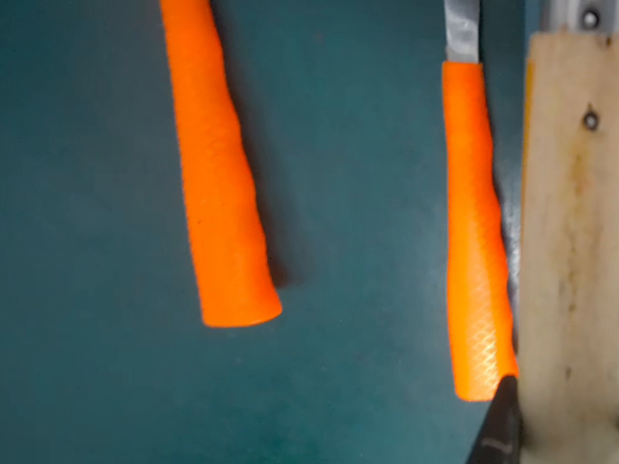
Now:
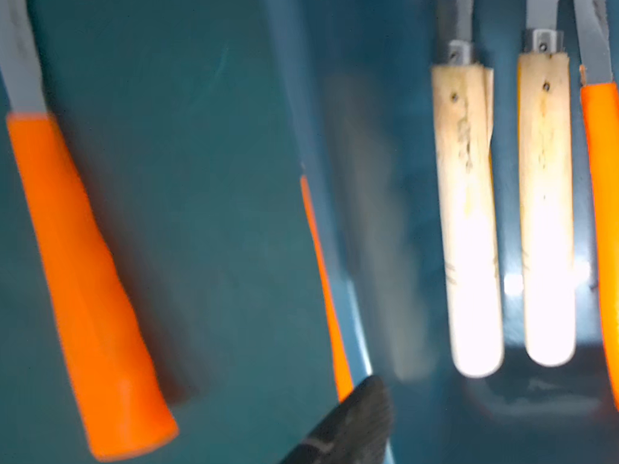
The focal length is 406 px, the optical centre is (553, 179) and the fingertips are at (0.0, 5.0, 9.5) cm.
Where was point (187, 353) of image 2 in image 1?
[297, 236]
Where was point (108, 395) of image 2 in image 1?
[224, 262]
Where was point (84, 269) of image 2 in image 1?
[213, 125]
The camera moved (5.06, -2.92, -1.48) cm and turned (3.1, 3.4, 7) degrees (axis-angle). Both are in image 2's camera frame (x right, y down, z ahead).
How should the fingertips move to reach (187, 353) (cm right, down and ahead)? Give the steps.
Same point in image 1: (297, 236)
Lens distortion: small
Corrected for the turn = (297, 236) rotated by (-3.1, -3.4, -7) degrees = (270, 295)
Parallax in x = 270 - 187 = 83 px
Pixels from centre = 270 - 553 = -283 px
Depth = (focal length * move right - pixels from centre * move ahead) / parallax = (406 * 5.06 - (-283) * (-1.48)) / 83 = (2054.36 - 418.84) / 83 = 1635.52 / 83 = 19.7 cm
Right of the camera ~ -17.8 cm
Down from the camera ~ 7.9 cm
Offset = (right, down, depth) - fingertips = (-17.8, 7.9, 19.7) - (0.0, 5.0, 9.5) = (-17.8, 2.9, 10.2) cm
Between the fingers? no
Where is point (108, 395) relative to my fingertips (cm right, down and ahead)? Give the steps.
Same point in image 1: (224, 262)
Lens distortion: small
Corrected for the turn = (224, 262) rotated by (-3.1, -3.4, -7) degrees = (191, 334)
Parallax in x = 191 - 108 = 83 px
Pixels from centre = 191 - 553 = -362 px
Depth = (focal length * move right - pixels from centre * move ahead) / parallax = (406 * 5.06 - (-362) * (-1.48)) / 83 = (2054.36 - 535.76) / 83 = 1518.6 / 83 = 18.3 cm
Right of the camera ~ -20.1 cm
Down from the camera ~ 9.2 cm
Offset = (right, down, depth) - fingertips = (-20.1, 9.2, 18.3) - (0.0, 5.0, 9.5) = (-20.1, 4.2, 8.8) cm
Between the fingers? no
